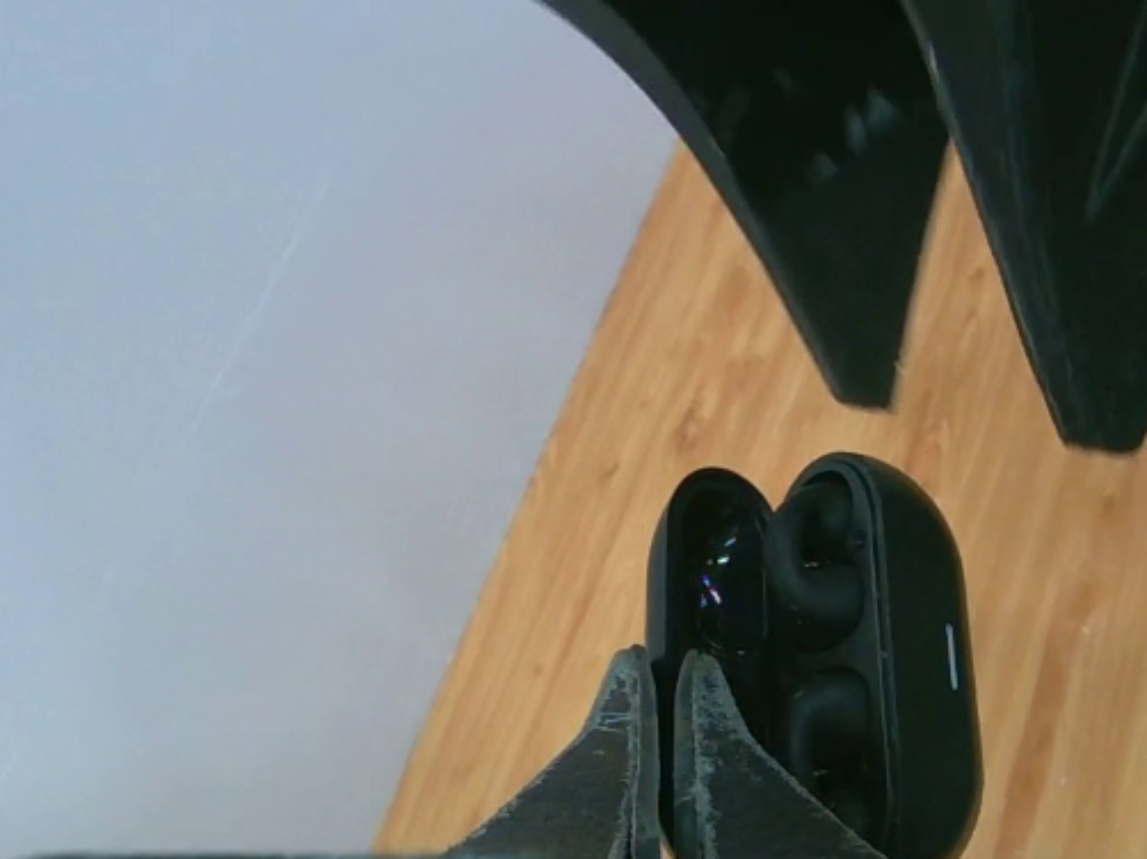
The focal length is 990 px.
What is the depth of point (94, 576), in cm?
55.6
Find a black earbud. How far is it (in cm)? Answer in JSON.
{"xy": [814, 524], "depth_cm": 15.3}
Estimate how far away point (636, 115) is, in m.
0.825
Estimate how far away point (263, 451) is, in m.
0.620
